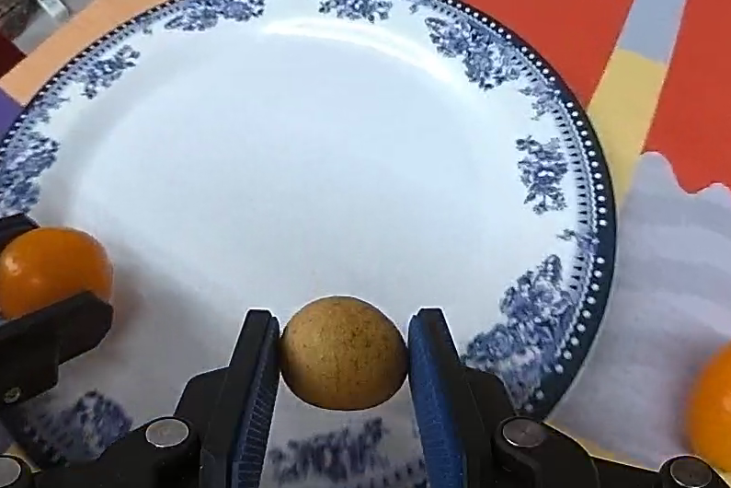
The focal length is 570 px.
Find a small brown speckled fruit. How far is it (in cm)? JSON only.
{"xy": [342, 355], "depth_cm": 11.5}
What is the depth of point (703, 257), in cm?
15.7
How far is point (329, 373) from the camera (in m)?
0.115
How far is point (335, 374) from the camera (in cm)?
11.5
